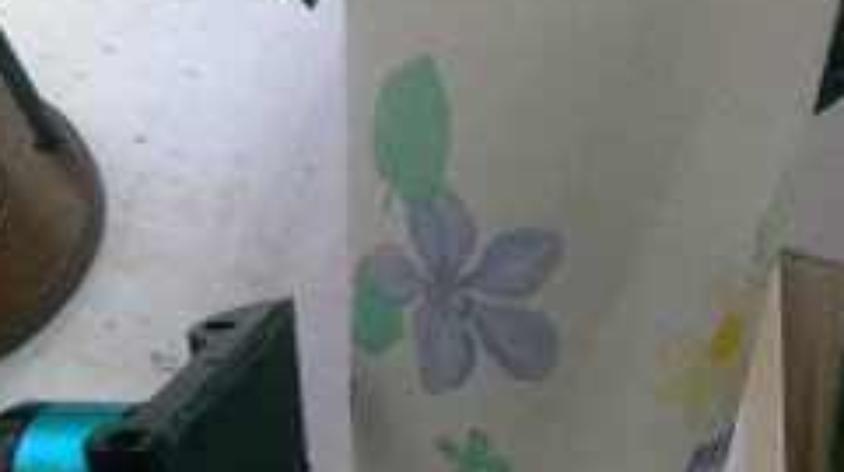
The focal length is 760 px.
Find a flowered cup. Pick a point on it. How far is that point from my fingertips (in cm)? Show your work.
Where the fingertips would meet: pixel (565, 389), depth ≈ 11.4 cm
Flowered cup: pixel (586, 54), depth ≈ 7.5 cm
Ahead = object depth - fingertip depth = 7.5 - 11.4 = -3.9 cm
Right of the fingertips ≈ -0.1 cm
Down from the fingertips ≈ -3.6 cm
Distance = sqrt(ahead^2 + right^2 + down^2) = sqrt((-3.9)^2 + (-0.1)^2 + (-3.6)^2) = 5.3 cm
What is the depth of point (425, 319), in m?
0.090
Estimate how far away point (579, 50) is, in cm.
7.5
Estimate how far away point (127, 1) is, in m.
0.275
